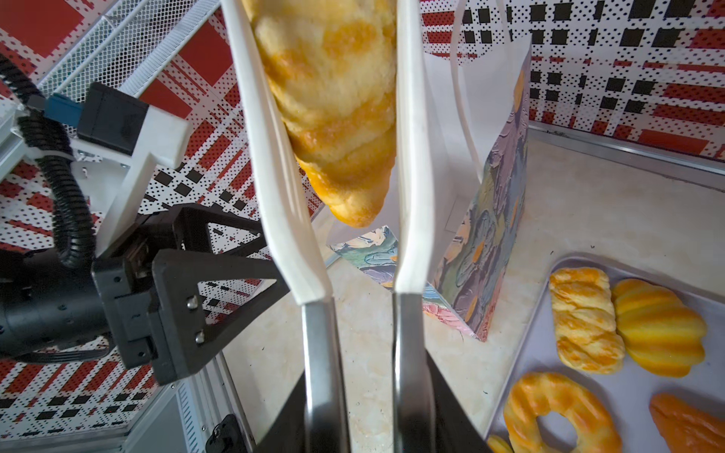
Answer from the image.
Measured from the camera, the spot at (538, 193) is 410 millimeters away.
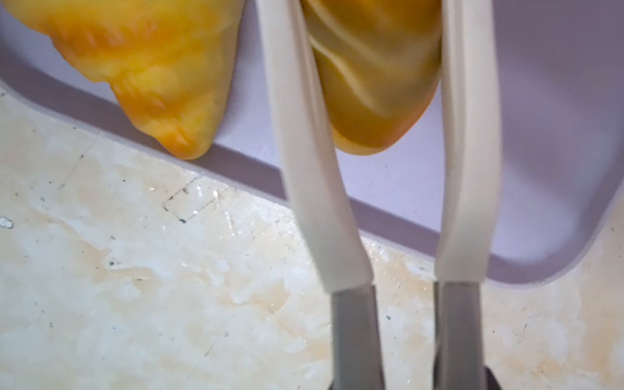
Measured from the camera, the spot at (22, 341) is 250 millimeters away.
